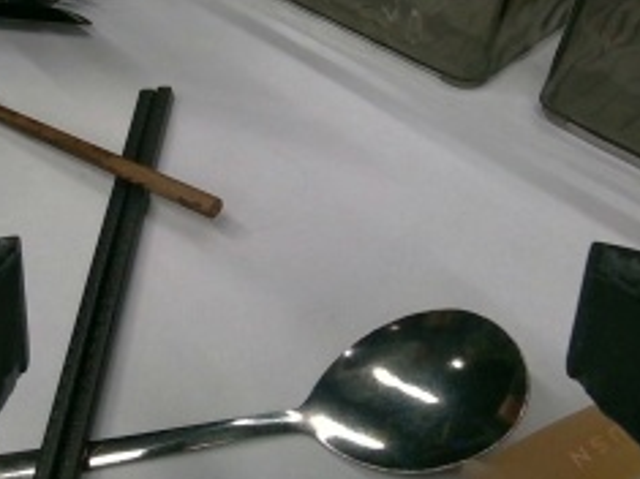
In this picture, how far from the camera is point <589, 442>?
(A) 4 centimeters
(B) 24 centimeters
(C) 13 centimeters
(D) 7 centimeters

C

So how far away from us is point <232, 175> in this picture?
(A) 20 centimeters
(B) 30 centimeters
(C) 68 centimeters
(D) 45 centimeters

A

I'd like the distance from the camera to point <597, 439>.
(A) 13 centimeters
(B) 6 centimeters

A

Using depth, how far is point <570, 314> from point <273, 311>?
(A) 8 centimeters
(B) 4 centimeters

A

Which of point <507, 404> and point <273, 311> is at the front, depth-wise?
(A) point <273, 311>
(B) point <507, 404>

B

